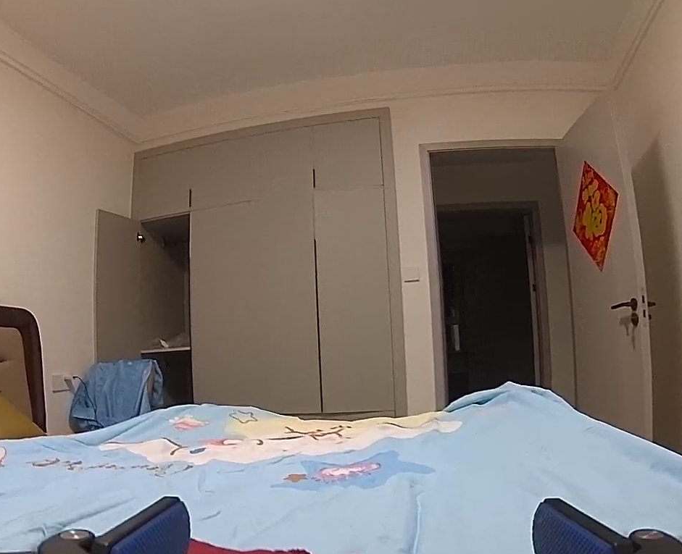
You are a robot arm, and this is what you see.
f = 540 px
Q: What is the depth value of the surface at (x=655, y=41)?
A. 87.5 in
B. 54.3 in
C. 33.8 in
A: A.
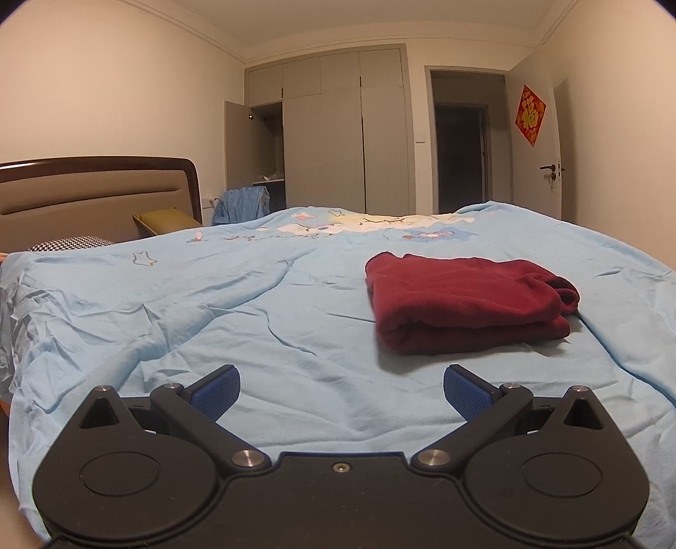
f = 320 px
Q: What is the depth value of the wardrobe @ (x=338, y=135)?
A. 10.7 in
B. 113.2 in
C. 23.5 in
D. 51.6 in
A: B.
